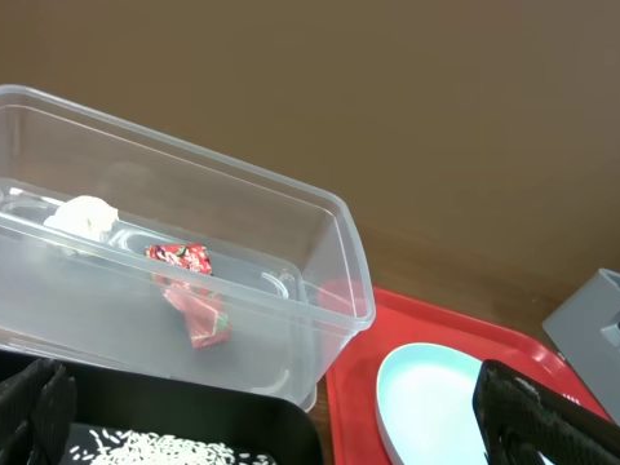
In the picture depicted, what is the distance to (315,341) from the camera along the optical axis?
0.845 feet

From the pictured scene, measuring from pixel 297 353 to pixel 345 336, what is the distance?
3.6 cm

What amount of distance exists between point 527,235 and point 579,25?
0.31 metres

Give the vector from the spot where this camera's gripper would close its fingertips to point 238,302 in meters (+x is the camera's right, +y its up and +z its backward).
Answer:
(-0.031, -0.005, -0.136)

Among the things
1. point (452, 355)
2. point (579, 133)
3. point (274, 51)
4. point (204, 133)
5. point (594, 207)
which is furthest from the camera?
point (594, 207)

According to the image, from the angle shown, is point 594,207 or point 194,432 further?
point 594,207

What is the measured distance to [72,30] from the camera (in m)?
0.49

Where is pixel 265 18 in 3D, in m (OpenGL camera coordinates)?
(-0.055, 0.261, -0.507)

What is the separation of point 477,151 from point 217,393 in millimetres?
524

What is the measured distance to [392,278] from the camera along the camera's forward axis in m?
0.54

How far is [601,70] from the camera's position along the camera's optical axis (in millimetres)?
577

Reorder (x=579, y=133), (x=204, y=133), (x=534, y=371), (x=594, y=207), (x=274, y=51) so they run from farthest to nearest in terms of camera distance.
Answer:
(x=594, y=207) → (x=579, y=133) → (x=204, y=133) → (x=274, y=51) → (x=534, y=371)

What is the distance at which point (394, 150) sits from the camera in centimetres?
60.9

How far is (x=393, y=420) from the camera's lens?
0.33 m

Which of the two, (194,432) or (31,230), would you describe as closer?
(31,230)

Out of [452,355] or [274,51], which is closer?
[452,355]

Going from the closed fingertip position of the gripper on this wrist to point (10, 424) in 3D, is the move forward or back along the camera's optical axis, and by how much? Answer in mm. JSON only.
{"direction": "back", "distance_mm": 25}

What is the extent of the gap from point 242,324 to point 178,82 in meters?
0.40

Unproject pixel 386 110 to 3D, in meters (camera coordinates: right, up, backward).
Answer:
(0.103, 0.165, -0.579)

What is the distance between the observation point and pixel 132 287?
0.748 ft

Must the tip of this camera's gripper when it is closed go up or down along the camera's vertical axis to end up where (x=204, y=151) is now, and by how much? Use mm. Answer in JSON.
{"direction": "up", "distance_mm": 107}

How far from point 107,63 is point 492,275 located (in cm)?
63.0

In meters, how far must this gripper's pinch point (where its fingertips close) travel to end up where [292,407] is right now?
0.17

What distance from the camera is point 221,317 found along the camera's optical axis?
24.2cm

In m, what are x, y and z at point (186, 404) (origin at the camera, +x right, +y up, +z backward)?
(-0.072, -0.101, -0.239)

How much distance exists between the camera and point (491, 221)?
2.244ft
